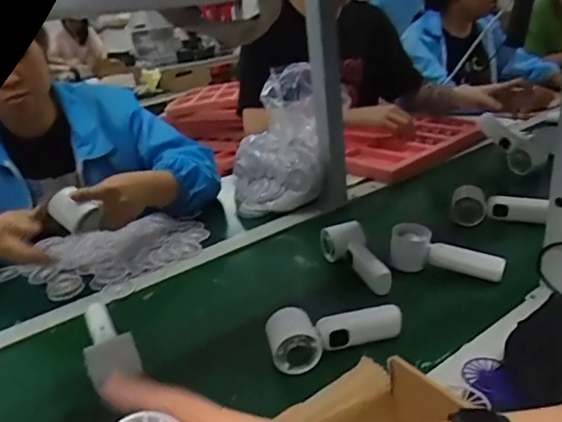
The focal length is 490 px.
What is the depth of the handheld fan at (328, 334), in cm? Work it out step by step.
Edges: (265, 333), (401, 329)
True span ≈ 16.1 cm
Span in the image = √((401 - 265)² + (333 - 329)²) = 136 px
Depth = focal length × true span / span in the image = 490 × 16.1 / 136 = 58.0 cm
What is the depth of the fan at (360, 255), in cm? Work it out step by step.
Edges: (335, 224), (380, 296)
True span ≈ 12.5 cm
Span in the image = √((380 - 335)² + (296 - 224)²) = 85 px
Depth = focal length × true span / span in the image = 490 × 12.5 / 85 = 72.1 cm
